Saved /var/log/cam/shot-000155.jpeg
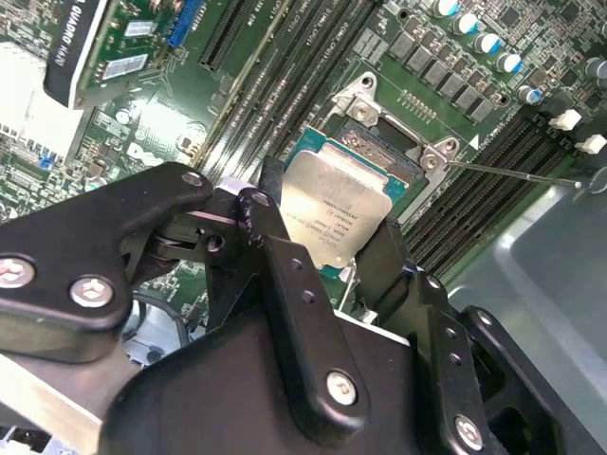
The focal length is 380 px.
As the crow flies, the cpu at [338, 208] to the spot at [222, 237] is 53 millimeters.
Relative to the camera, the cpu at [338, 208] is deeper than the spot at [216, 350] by 77 millimeters.
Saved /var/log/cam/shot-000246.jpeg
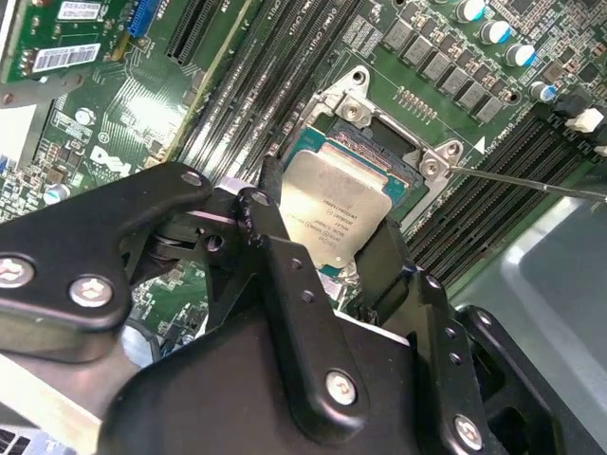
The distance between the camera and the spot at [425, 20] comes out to 152 millimeters.
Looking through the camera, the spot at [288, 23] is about 151 millimeters away.
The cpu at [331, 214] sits 144 millimeters from the camera.
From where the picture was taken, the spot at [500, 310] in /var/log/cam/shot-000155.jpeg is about 200 millimeters away.
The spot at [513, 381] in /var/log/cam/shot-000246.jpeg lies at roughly 96 millimeters from the camera.
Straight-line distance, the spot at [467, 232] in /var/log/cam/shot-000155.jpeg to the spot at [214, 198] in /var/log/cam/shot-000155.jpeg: 169 millimeters.
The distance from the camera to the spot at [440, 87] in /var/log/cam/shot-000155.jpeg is 183 millimeters.
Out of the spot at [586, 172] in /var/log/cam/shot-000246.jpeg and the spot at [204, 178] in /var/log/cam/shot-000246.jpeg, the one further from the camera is the spot at [586, 172] in /var/log/cam/shot-000246.jpeg.
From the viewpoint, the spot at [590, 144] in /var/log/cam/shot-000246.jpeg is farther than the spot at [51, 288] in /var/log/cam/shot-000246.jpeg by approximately 105 millimeters.
